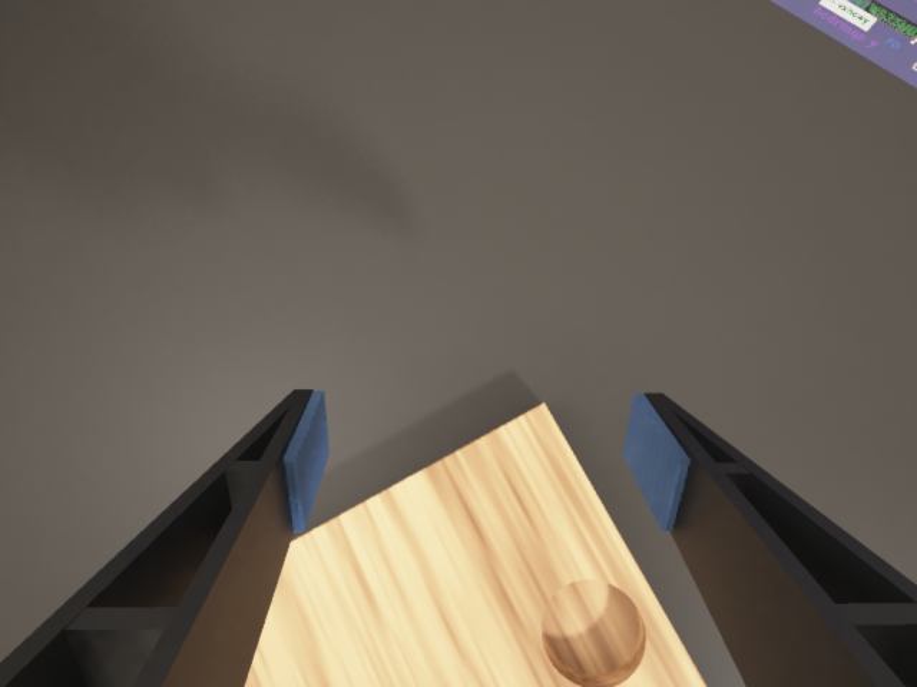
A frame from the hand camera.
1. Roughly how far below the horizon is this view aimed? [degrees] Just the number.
78
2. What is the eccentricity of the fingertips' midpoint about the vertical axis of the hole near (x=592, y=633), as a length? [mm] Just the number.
69
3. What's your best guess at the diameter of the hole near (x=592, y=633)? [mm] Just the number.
32
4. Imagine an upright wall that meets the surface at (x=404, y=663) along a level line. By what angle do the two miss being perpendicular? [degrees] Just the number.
0
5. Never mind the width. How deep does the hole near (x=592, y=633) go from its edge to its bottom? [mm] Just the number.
11
